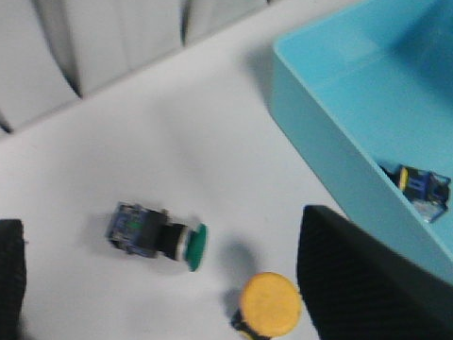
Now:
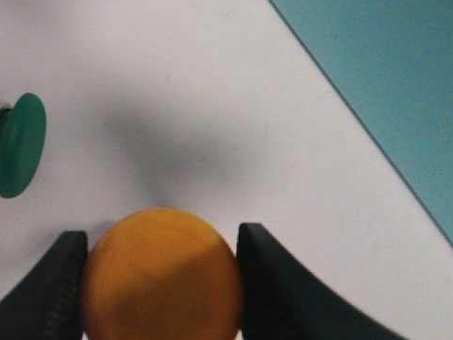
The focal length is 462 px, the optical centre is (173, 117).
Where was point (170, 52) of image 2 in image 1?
[266, 204]
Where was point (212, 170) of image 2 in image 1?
[290, 267]
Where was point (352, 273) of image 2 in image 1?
hidden
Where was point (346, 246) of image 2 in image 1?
hidden
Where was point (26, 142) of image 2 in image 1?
[202, 244]
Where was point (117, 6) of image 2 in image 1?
[239, 180]
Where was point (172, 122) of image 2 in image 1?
[268, 240]
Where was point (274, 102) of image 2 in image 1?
hidden
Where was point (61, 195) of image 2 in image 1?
[213, 274]
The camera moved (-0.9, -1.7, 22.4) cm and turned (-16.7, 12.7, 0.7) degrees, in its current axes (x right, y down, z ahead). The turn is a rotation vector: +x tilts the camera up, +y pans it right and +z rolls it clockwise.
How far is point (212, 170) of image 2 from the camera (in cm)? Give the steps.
In image 1: (290, 267)
Lens distortion: small
Without the rotation = (290, 267) rotated by (16.7, -12.7, -0.7) degrees = (182, 124)
Shift in y = 124 − 170 = -46 px
Pixels from centre = 124 − 117 = 7 px
Depth = (focal length × move down − pixels from centre × move ahead) ÷ shift = (462 × (-1.7) − 7 × 22.4) ÷ (-46) = (-785.4 − 156.8) ÷ (-46) = -942.2 ÷ (-46) = 20.5 cm
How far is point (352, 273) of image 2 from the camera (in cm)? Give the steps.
In image 1: hidden, so can't triangulate
Depth by eye ≈ 20.0 cm
